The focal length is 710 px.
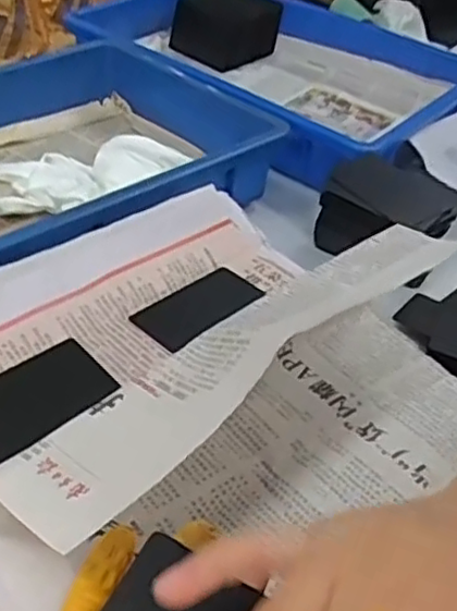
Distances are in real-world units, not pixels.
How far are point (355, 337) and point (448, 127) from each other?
1.008 feet

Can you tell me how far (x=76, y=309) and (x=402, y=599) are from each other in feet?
0.940

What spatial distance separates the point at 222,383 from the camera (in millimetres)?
304

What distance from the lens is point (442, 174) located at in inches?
24.47

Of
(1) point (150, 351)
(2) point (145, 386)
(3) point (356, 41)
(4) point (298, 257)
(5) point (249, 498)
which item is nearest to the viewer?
(2) point (145, 386)

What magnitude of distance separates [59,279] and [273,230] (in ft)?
0.709

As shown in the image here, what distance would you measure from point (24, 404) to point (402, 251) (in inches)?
8.63

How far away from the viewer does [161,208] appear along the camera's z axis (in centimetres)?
48.0

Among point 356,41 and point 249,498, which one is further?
point 356,41

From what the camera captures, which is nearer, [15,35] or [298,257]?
[298,257]

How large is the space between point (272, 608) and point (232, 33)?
0.747 m

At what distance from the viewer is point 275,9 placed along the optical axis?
826 millimetres

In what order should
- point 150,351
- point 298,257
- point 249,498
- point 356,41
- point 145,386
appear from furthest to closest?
point 356,41 > point 298,257 > point 150,351 > point 249,498 > point 145,386

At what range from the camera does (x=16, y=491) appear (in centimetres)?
26.3

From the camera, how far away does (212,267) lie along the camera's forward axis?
1.572 ft

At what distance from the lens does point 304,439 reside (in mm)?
374

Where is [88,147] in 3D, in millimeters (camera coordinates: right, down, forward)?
(-128, -141, 655)

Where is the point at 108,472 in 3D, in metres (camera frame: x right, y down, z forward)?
(-0.047, 0.065, 0.270)

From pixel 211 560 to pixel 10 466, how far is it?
0.322 feet

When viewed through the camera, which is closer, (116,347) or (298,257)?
(116,347)

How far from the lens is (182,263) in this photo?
0.468 meters

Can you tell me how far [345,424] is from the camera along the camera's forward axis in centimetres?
38.6

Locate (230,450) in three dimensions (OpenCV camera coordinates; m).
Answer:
(0.001, 0.075, 0.362)
